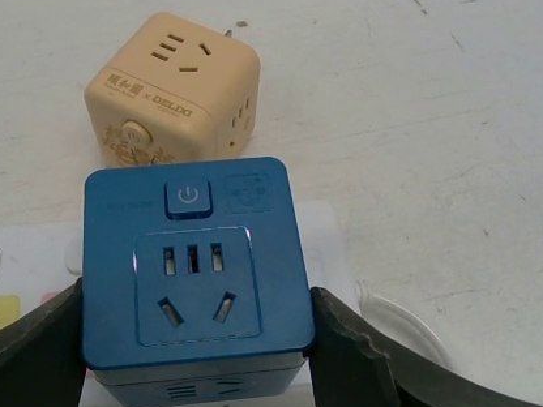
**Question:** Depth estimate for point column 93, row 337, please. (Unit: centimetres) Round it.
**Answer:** 12 centimetres

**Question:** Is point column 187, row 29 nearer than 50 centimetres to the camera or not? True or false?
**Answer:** true

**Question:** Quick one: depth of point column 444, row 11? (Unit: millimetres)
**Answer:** 330 millimetres

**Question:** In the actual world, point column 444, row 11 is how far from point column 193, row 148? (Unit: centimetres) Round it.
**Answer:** 21 centimetres

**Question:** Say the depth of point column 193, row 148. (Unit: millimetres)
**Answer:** 205 millimetres

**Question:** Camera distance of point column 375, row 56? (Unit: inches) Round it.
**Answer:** 12 inches

